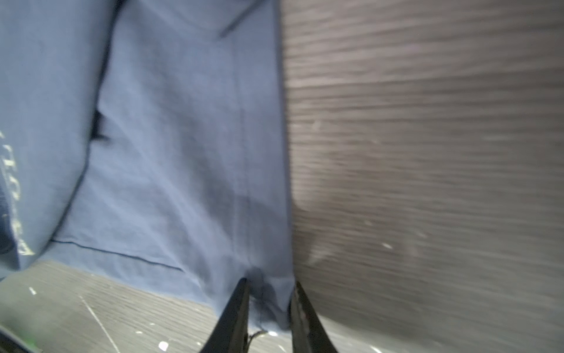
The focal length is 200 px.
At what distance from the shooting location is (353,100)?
0.066 m

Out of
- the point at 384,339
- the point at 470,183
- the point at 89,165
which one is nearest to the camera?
the point at 470,183

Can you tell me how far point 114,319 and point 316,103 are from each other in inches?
9.03

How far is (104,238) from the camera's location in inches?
5.05

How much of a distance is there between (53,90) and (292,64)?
103 mm

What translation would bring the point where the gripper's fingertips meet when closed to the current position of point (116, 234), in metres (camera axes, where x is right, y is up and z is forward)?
(-0.094, 0.018, 0.026)

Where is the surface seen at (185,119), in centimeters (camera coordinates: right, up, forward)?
(-3.5, 2.1, 7.9)

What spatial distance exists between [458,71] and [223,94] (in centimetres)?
7.3

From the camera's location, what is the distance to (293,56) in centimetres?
6.7

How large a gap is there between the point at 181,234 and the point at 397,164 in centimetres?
10.1

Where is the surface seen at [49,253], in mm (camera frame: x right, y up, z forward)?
(-187, -60, 165)

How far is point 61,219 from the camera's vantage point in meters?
0.139

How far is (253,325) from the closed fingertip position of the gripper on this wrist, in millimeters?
22

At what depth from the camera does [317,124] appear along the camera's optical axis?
0.234 ft

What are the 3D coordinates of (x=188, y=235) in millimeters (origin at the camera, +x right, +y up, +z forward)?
(-43, -28, 101)

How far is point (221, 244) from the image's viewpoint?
0.095 meters

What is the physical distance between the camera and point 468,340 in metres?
0.072

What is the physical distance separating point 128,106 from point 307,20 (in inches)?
3.06

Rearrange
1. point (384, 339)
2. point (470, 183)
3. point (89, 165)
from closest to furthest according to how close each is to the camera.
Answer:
point (470, 183)
point (384, 339)
point (89, 165)

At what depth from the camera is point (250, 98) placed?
2.85 inches

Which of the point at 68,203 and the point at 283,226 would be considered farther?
the point at 68,203

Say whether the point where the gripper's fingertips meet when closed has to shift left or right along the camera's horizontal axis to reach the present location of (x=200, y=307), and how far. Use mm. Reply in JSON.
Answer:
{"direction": "left", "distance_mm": 43}

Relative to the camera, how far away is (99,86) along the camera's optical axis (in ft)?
0.287

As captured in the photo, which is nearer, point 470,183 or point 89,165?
point 470,183

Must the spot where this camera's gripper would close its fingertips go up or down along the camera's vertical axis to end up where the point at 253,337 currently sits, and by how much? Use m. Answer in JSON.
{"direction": "down", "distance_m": 0.034}

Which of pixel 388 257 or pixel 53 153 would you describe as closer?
pixel 388 257
